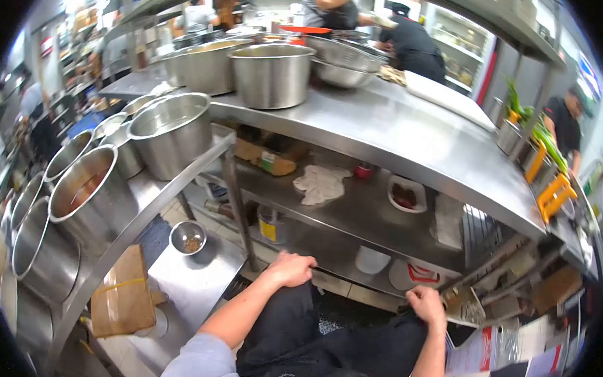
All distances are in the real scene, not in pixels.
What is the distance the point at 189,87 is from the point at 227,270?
69.2 cm

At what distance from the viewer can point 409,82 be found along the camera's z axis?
66.9cm

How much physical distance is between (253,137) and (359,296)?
2.898 feet

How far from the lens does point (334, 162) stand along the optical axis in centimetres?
77.4

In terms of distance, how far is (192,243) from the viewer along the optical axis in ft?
2.67

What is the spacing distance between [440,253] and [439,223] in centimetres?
10.9

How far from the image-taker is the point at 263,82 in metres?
0.37

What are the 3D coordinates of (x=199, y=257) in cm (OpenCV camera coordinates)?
(-44.6, 30.1, 80.1)

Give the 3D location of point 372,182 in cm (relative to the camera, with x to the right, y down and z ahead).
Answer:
(25.6, -2.2, 72.4)

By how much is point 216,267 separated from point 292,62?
0.80 meters

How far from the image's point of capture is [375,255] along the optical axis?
0.71m

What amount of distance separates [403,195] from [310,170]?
0.34 metres

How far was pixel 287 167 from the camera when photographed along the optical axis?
28.38 inches

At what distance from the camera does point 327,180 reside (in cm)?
70.7

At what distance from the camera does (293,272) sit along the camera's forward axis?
444 millimetres

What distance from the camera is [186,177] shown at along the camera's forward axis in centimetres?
33.3

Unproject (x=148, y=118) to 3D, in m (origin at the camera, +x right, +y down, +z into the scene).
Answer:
(-0.305, -0.142, 0.320)

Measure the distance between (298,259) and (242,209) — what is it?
0.784ft
